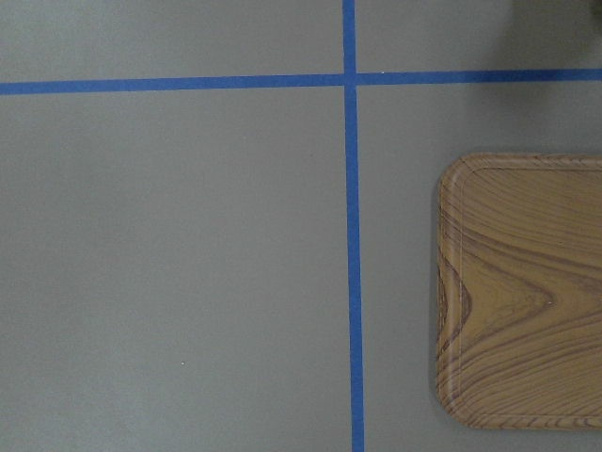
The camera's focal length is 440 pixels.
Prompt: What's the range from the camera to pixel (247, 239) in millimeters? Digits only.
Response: 358

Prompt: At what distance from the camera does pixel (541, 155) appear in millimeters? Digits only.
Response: 340

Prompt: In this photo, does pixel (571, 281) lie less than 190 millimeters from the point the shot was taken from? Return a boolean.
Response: False

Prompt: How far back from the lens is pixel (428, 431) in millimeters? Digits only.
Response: 355

